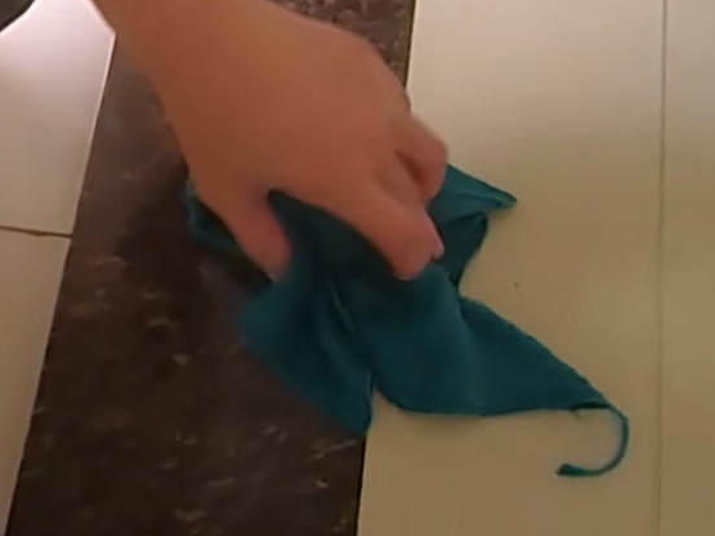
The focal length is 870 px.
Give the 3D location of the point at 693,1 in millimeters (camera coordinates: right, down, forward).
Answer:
(183, -145, 479)

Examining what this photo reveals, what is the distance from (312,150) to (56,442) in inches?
7.45

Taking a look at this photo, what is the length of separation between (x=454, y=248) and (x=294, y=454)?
12.7 centimetres

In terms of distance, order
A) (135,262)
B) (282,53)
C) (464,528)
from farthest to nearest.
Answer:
(135,262) → (464,528) → (282,53)

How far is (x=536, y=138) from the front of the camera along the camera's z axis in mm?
453

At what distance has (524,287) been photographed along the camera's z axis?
1.409 ft

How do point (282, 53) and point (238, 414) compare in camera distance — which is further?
point (238, 414)

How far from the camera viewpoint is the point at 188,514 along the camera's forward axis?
0.397 meters

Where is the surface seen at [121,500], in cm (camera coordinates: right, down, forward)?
(-11.0, 10.8, 39.8)

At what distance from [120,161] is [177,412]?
13.3 cm

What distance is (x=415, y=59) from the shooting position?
472mm

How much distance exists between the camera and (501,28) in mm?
477

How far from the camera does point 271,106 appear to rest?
0.342m

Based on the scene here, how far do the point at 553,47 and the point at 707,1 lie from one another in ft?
0.292

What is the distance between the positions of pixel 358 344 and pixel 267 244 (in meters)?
0.067

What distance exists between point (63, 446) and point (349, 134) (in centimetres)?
20.2

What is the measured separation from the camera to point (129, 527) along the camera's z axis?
0.393 metres

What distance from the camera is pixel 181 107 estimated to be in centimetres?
34.8

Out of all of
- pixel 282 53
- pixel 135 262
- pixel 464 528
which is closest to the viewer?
pixel 282 53

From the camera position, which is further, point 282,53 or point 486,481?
point 486,481

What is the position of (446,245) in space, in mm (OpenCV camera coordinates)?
(44, -11, 428)

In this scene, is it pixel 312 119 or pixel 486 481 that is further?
pixel 486 481

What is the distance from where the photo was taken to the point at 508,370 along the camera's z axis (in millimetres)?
405
